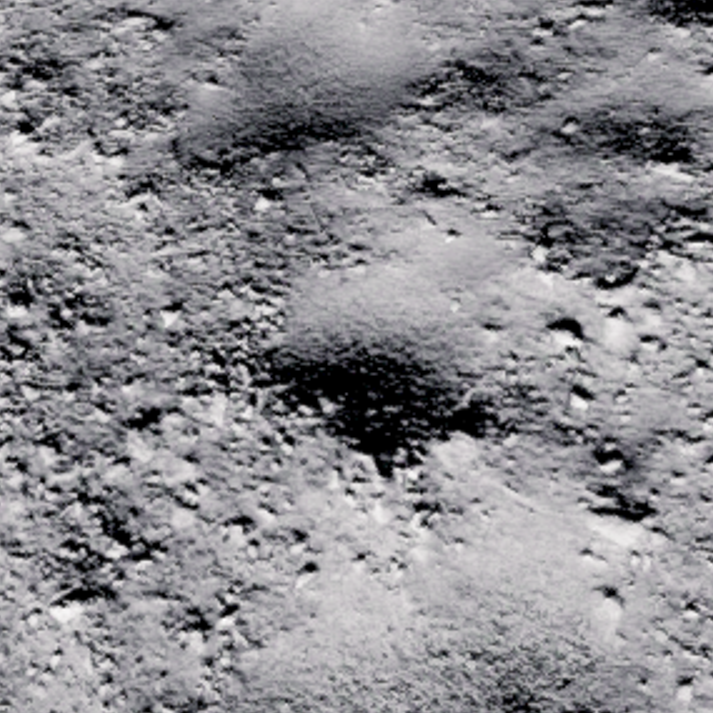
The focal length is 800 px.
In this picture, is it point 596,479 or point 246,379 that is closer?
point 596,479

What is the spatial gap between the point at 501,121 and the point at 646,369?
1.04 m

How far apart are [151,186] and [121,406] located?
888 millimetres

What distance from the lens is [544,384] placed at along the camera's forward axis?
231cm

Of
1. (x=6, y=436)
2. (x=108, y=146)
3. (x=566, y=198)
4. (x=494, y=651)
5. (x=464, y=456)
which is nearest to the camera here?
(x=494, y=651)

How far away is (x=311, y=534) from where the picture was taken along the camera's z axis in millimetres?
2345

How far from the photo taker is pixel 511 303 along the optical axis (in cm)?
244

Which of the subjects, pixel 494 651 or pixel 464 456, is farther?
pixel 464 456

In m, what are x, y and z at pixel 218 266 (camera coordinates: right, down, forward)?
(-0.47, -0.33, 2.82)

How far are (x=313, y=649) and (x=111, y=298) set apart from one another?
54.0 inches

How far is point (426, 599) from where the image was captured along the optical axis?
7.18ft

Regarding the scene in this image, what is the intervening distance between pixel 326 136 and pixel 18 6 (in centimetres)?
206

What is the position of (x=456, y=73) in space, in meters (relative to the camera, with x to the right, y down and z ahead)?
(0.39, -1.08, 2.88)

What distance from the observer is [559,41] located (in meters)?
2.81

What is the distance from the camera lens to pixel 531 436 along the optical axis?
7.43 feet

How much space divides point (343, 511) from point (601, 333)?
0.88 m

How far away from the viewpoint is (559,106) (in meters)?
2.68

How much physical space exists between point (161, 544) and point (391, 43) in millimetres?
1975

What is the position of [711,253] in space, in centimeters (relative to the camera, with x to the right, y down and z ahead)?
(107, -31, 231)

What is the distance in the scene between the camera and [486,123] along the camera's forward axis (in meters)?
2.74

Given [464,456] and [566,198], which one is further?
[566,198]

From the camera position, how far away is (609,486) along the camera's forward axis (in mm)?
2155

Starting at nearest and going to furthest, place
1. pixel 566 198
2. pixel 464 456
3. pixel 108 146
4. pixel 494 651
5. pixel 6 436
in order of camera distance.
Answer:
pixel 494 651
pixel 464 456
pixel 566 198
pixel 6 436
pixel 108 146
